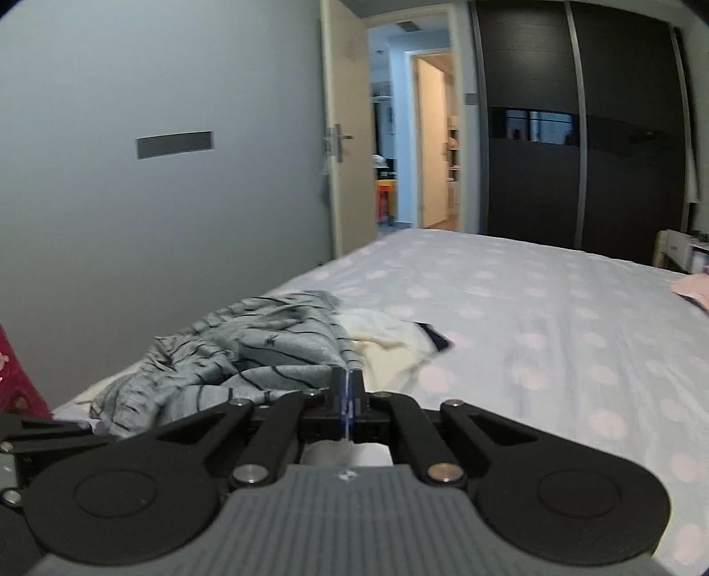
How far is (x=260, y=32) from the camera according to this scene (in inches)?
55.76

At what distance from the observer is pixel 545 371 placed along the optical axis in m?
0.550

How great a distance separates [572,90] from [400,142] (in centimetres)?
213.2

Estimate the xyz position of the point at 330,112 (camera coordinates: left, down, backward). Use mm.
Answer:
(129, -1186, -1883)

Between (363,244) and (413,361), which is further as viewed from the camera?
(363,244)

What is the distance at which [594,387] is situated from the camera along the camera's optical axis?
488 millimetres

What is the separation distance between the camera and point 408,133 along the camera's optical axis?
11.080 ft

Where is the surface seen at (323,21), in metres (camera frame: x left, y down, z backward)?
(0.184, -1.870, -1.655)

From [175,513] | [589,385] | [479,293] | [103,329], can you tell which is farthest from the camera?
[103,329]

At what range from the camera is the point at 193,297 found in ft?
5.096

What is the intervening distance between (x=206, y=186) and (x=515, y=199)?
2.041 metres

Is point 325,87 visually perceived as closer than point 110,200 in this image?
No

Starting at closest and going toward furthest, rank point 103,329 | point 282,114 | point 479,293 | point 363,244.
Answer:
point 479,293 → point 103,329 → point 282,114 → point 363,244

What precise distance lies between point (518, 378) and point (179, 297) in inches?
58.31

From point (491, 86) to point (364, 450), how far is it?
253.9 cm

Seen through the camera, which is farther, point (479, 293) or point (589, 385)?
point (479, 293)

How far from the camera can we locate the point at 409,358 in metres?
0.554

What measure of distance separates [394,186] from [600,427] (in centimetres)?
381.3

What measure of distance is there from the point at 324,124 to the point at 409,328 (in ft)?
6.185

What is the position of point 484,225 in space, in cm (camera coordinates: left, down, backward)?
(-101.2, -56.5, -235.7)

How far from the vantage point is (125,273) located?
4.010ft

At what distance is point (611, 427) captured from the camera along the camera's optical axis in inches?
15.33

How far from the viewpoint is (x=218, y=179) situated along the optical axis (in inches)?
59.67
